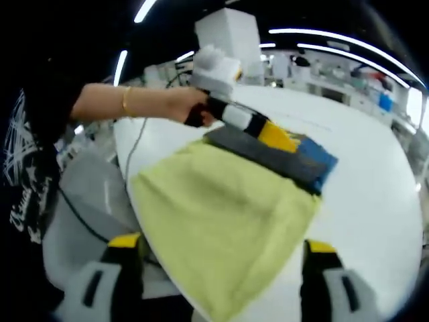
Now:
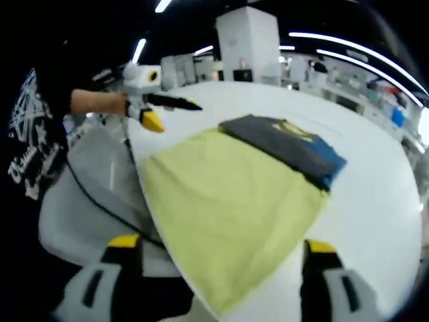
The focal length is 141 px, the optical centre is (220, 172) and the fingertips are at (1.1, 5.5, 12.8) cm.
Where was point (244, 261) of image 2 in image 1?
[240, 273]
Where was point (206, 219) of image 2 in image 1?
[197, 235]
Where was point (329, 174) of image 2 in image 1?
[320, 177]
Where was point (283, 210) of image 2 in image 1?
[276, 219]
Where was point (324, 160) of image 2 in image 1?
[313, 161]
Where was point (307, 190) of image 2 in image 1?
[298, 196]
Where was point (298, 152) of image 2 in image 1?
[286, 157]
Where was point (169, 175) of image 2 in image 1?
[159, 192]
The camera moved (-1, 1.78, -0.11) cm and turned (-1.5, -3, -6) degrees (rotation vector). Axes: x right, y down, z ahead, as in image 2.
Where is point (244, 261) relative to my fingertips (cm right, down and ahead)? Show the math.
Match in image 1: (240, 273)
Lens distortion: too large to triangulate
Depth by eye ≈ 14.5 cm
Right of the camera ≈ 2.9 cm
Down from the camera ≈ 10.7 cm
From the fingertips = (right, down, depth) - fingertips = (2.9, 10.7, 14.5) - (1.1, 5.5, 12.8) = (1.8, 5.2, 1.7) cm
Between the fingers? no
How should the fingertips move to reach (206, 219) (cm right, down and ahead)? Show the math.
Match in image 1: (197, 235)
Lens distortion: too large to triangulate
Depth by eye ≈ 19.6 cm
Right of the camera ≈ -2.0 cm
Down from the camera ≈ 6.8 cm
From the fingertips = (right, down, depth) - fingertips = (-2.0, 6.8, 19.6) - (1.1, 5.5, 12.8) = (-3.1, 1.3, 6.8) cm
Between the fingers? no
